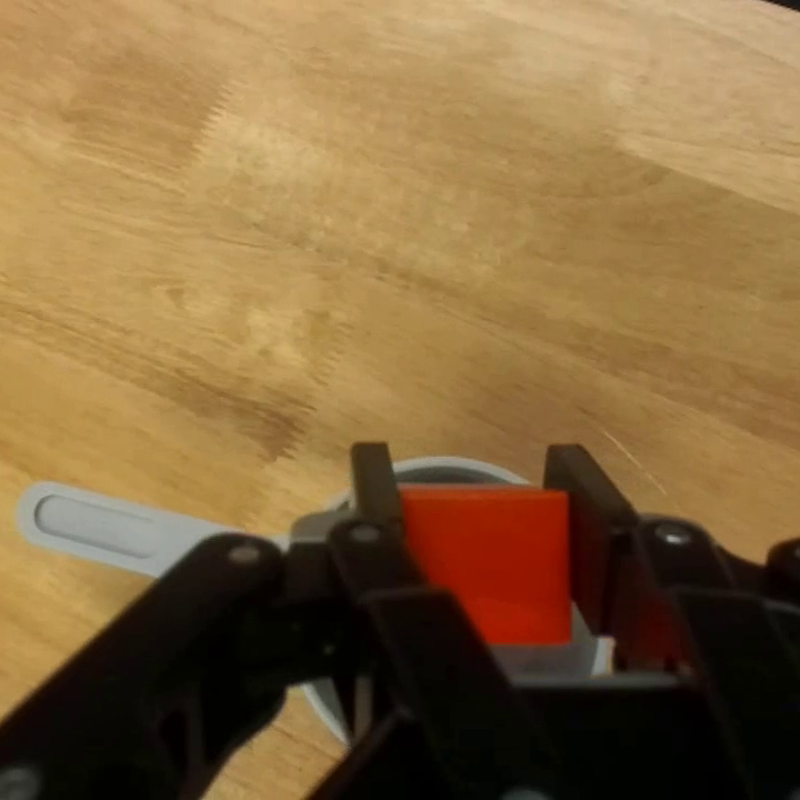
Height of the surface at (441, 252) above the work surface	0.0 cm
